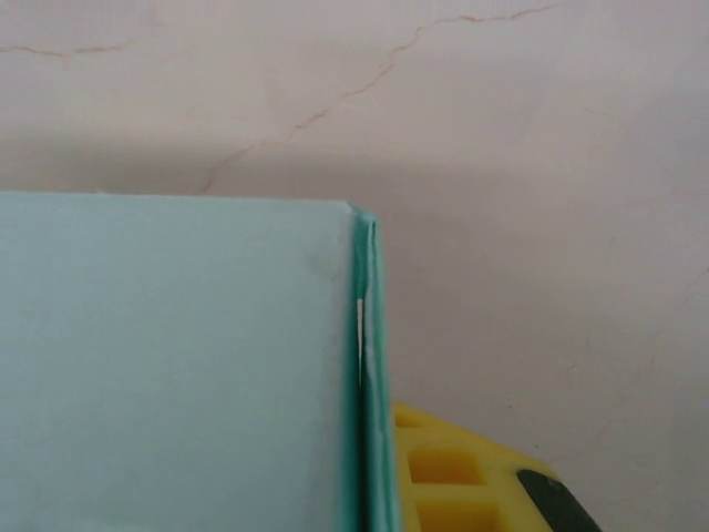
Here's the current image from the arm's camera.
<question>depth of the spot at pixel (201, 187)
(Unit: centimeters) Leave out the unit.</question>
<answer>20.2</answer>
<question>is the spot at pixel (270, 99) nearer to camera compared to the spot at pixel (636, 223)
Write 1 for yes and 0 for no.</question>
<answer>0</answer>
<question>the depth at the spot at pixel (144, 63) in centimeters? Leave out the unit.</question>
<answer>23.1</answer>
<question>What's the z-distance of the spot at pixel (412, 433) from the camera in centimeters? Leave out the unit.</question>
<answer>7.4</answer>
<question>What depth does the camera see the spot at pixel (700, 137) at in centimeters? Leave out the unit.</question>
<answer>19.4</answer>
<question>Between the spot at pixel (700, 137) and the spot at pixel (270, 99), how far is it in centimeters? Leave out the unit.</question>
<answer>20.1</answer>
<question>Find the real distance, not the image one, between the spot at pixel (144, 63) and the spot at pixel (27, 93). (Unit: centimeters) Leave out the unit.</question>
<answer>6.4</answer>
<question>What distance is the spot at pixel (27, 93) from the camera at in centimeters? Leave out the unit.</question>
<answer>22.9</answer>
